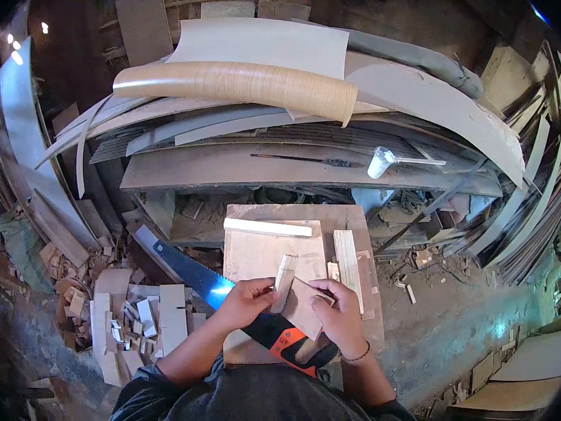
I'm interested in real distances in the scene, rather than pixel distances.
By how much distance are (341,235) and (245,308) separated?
1.085 ft

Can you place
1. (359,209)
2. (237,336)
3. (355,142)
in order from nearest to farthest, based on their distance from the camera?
1. (237,336)
2. (359,209)
3. (355,142)

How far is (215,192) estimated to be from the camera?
108.1 centimetres

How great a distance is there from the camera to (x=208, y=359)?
0.287 metres

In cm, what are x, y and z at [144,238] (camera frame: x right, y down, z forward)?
(-93.7, 18.5, 127.1)

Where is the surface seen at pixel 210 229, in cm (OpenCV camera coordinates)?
(-34.2, 9.1, 102.2)

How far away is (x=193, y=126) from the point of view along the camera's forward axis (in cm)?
43.0

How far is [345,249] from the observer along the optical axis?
0.533 metres

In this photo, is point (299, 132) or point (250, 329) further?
point (299, 132)

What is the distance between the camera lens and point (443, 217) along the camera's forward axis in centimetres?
108.4

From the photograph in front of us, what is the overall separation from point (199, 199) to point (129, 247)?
776mm

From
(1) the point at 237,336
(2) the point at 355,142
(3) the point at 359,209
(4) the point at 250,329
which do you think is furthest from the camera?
(2) the point at 355,142

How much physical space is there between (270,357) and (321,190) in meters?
0.783

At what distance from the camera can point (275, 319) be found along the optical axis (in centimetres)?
46.2

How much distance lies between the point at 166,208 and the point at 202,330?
0.784m

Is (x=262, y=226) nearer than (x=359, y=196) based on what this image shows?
Yes

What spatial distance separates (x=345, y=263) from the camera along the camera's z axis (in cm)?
51.3

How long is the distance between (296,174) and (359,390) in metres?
0.575

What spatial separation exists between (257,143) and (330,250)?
380 mm

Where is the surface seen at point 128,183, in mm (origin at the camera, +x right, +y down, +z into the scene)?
(-467, -88, 542)

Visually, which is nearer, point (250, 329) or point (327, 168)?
point (250, 329)

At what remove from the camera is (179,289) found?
0.756 metres

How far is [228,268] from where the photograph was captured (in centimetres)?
48.3
